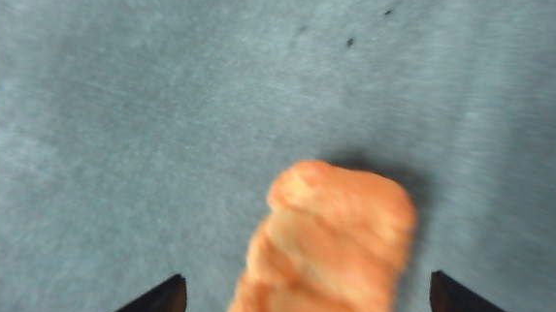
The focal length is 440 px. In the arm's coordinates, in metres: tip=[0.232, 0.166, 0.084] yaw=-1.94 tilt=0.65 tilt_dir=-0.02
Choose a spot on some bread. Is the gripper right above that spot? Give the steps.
Bread: pixel (314, 286)
Going straight down, the gripper lands at: (330, 288)
Offset right in the picture ≈ -0.006 m
Offset up in the picture ≈ 0.001 m
Picture right, in the arm's axes = (cos(yaw), sin(yaw)) = (cos(-1.94), sin(-1.94)) = (-0.361, -0.933)
Picture up, in the arm's axes = (-sin(yaw), cos(yaw)) = (0.933, -0.361)
Move = offset right * picture right + offset up * picture up = -0.006 * (-0.361, -0.933) + 0.001 * (0.933, -0.361) = (0.003, 0.005) m
Target = tip + move = (0.232, 0.166) + (0.003, 0.005) = (0.235, 0.171) m
Length of the move = sqrt(0.003^2 + 0.005^2) = 0.006 m
Lined up (within 0.02 m)? 0.006 < 0.02, so yes
